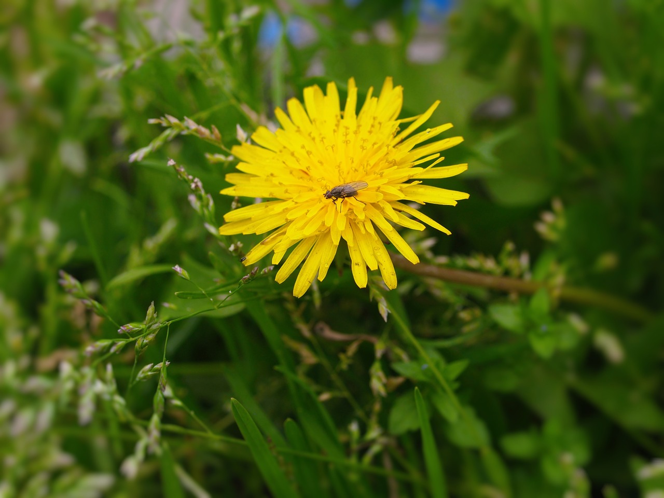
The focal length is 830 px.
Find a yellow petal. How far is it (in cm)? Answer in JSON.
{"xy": [433, 194], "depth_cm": 12.9}
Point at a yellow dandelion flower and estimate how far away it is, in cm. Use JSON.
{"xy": [339, 183], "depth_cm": 13.4}
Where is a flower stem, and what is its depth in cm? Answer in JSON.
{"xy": [527, 287], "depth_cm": 16.1}
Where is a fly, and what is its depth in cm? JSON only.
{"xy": [344, 192], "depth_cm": 12.8}
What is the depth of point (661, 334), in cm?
18.6
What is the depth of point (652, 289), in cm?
21.1
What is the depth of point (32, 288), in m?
0.223
